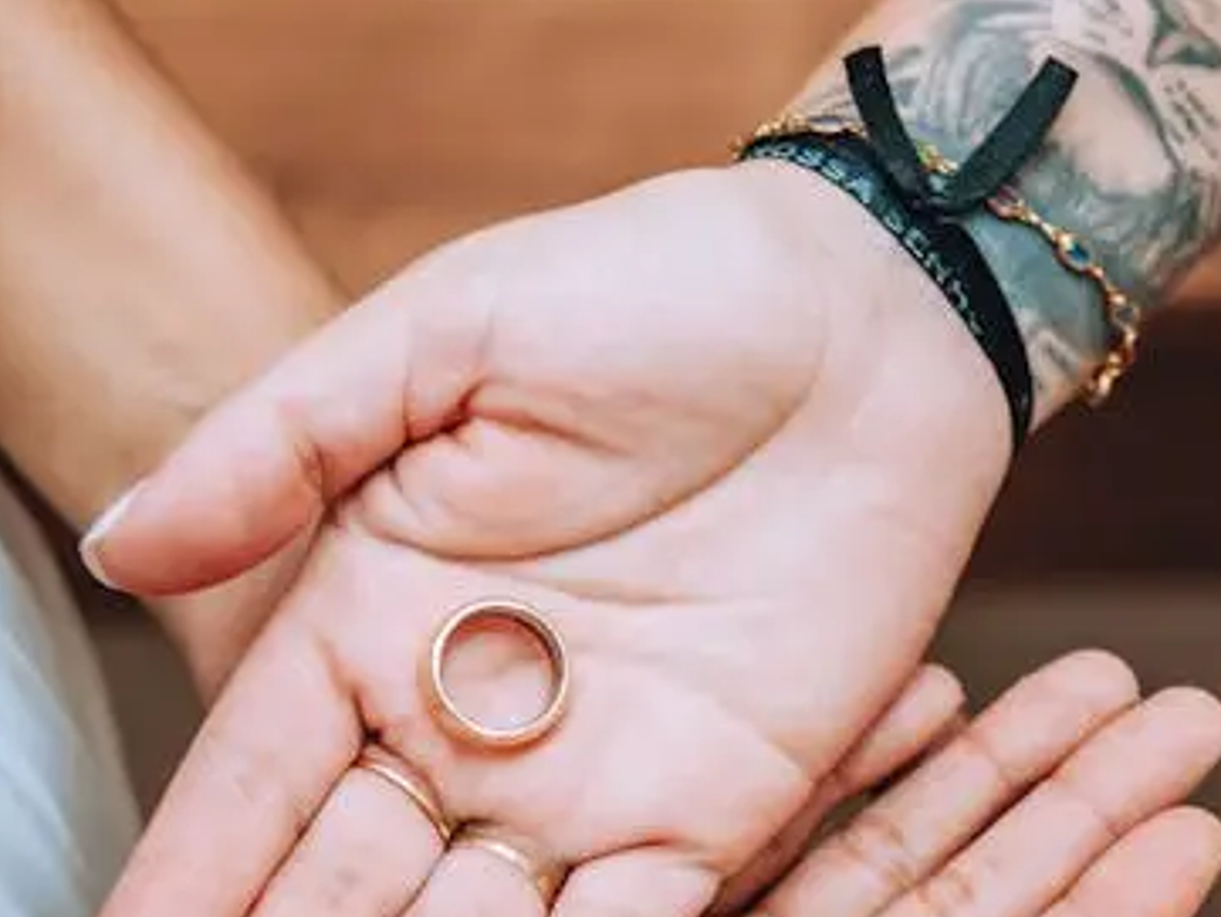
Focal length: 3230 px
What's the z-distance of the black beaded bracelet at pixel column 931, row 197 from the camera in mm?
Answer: 452 millimeters
